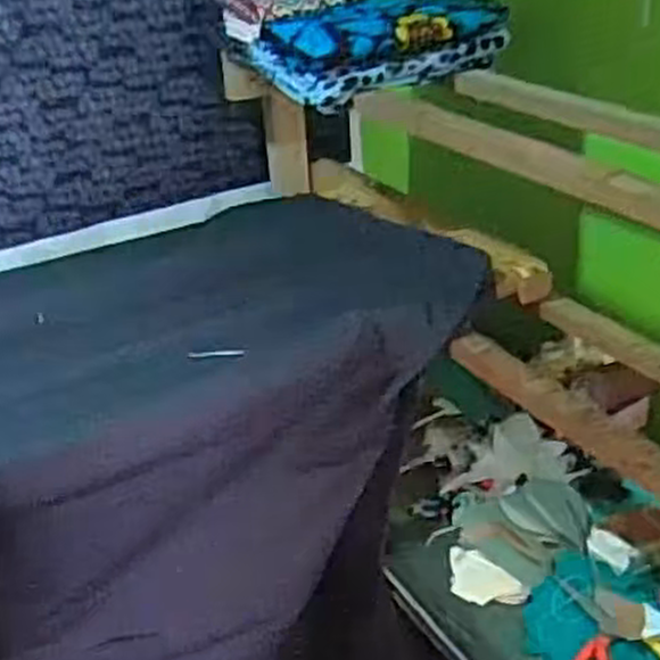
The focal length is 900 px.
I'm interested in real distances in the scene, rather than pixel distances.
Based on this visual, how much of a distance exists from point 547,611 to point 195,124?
0.901 metres

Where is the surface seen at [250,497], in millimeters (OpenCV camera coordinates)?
(-91, 194, 1020)

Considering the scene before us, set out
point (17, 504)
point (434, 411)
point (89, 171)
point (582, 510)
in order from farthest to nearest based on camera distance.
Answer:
1. point (89, 171)
2. point (434, 411)
3. point (582, 510)
4. point (17, 504)

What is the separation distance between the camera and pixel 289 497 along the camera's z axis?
103.9 cm

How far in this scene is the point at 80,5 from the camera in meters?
1.295

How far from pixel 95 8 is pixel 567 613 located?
3.363 ft

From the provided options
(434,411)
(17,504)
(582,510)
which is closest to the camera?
(17,504)

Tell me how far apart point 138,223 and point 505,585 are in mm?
808

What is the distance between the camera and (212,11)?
1.359 metres

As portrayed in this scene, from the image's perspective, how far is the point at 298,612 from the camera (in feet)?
3.671

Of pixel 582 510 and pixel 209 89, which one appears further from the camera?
pixel 209 89

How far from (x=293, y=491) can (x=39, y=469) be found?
11.50 inches

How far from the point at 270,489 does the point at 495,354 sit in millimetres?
296

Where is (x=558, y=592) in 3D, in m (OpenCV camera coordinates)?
(0.242, 0.279, 0.955)

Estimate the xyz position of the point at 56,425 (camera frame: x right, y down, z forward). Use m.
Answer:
(-0.287, 0.099, 0.919)

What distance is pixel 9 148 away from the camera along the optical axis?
1.314m

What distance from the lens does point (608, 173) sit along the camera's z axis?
0.810m

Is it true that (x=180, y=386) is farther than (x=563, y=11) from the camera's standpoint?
No

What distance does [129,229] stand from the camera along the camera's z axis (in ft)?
4.654

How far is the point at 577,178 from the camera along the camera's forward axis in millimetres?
821

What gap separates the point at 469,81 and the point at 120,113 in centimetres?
55.1

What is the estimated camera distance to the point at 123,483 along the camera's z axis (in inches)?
37.38

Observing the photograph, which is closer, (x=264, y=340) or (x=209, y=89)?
(x=264, y=340)
